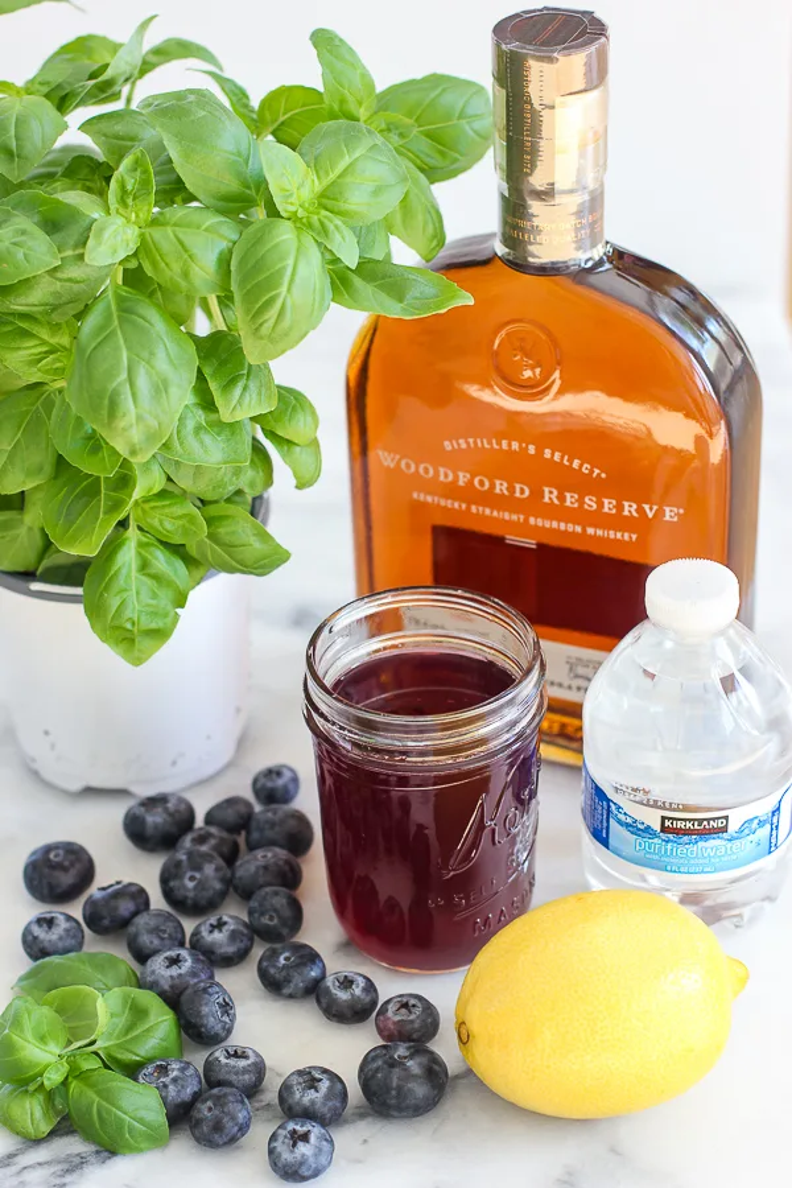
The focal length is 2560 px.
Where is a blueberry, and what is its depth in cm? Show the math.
Pixel: (403, 1080)
Opposite edges: (358, 1080), (448, 1079)
Size in pixels = sqrt((448 - 358)**2 + (1080 - 1079)**2) = 90 px
True size ~ 2.7 cm
Depth = focal length * true size / size in pixels = 2560 * 2.7 / 90 = 76.8 cm
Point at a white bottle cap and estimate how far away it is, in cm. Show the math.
Pixel: (692, 597)
Opposite edges: (647, 594), (738, 599)
Size in pixels = sqrt((738 - 647)**2 + (599 - 594)**2) = 91 px
True size ~ 2.8 cm
Depth = focal length * true size / size in pixels = 2560 * 2.8 / 91 = 78.8 cm
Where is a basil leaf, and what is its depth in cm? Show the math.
Pixel: (131, 372)
Opposite edges: (122, 287), (139, 461)
Size in pixels = sqrt((139 - 122)**2 + (461 - 287)**2) = 175 px
True size ~ 5.0 cm
Depth = focal length * true size / size in pixels = 2560 * 5.0 / 175 = 73.1 cm
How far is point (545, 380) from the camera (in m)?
0.848
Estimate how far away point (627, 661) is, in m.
0.843
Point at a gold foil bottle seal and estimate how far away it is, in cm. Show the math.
Pixel: (551, 135)
Opposite edges: (551, 8), (551, 267)
Size in pixels = 267 - 8 = 259 px
True size ~ 8.1 cm
Depth = focal length * true size / size in pixels = 2560 * 8.1 / 259 = 80.1 cm
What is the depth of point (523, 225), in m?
0.825
